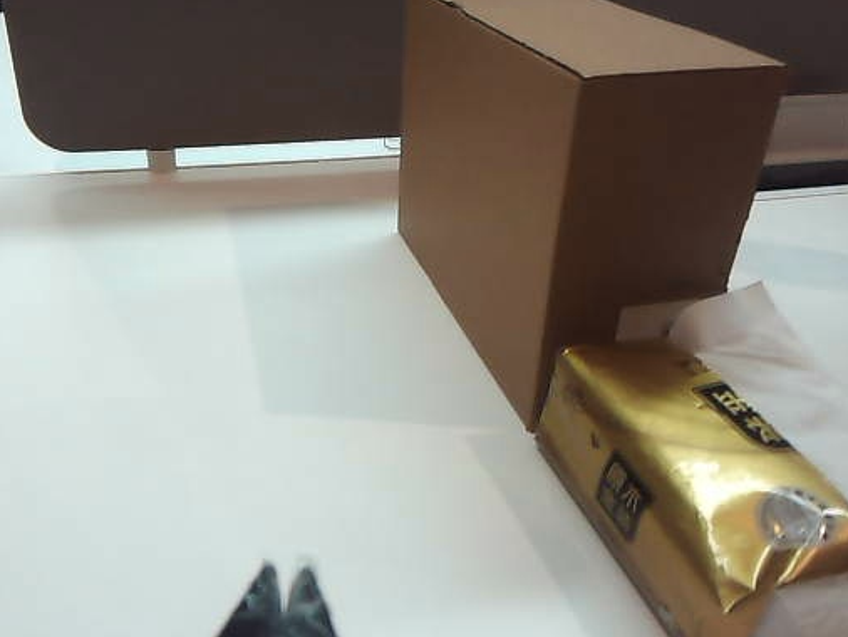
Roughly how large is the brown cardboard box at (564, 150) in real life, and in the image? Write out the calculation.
Real size ≈ 20.7 cm
Edge pixels: (499, 385), (606, 2)
Size in the image = sqrt((606 - 499)^2 + (385 - 2)^2) = 398 px
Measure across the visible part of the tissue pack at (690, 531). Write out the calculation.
Real size ≈ 7.5 cm
Edge pixels: (629, 574), (801, 454)
Size in the image = sqrt((801 - 629)^2 + (574 - 454)^2) = 210 px
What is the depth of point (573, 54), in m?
0.314
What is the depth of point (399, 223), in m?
0.557
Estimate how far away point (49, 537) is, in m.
0.303
